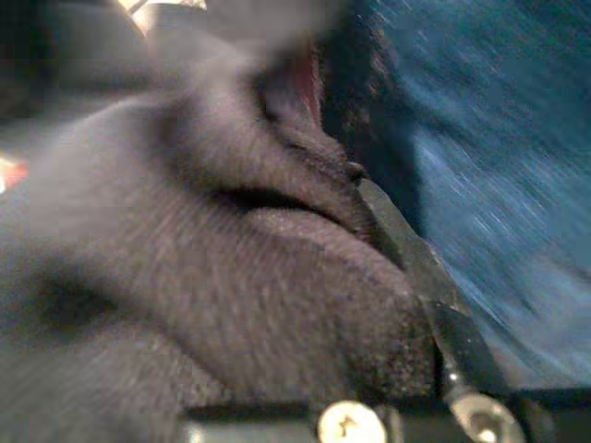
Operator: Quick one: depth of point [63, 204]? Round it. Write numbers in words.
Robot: Eight centimetres.
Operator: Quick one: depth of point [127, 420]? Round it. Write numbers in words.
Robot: Seven centimetres.
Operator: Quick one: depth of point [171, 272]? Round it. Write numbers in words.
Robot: Eight centimetres.
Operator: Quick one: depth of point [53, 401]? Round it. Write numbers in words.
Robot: Seven centimetres.
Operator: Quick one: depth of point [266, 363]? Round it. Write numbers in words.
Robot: Seven centimetres.
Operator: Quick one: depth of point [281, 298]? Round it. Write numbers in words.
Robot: Seven centimetres.
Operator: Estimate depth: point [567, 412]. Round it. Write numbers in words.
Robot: Six centimetres.
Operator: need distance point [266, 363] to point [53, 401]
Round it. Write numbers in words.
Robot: Four centimetres.
